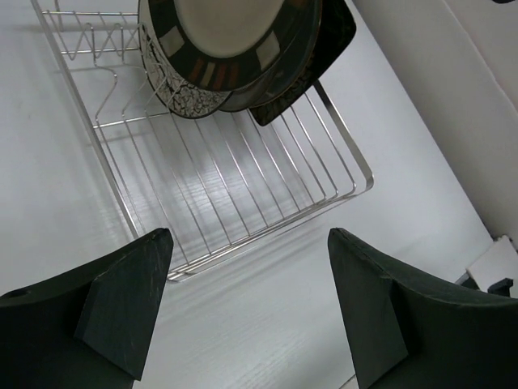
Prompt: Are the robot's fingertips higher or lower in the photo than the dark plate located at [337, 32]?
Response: The robot's fingertips are lower in the photo.

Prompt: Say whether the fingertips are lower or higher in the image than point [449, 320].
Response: The fingertips are higher in the image.

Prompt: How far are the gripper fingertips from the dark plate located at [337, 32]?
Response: The gap is 11.9 inches.

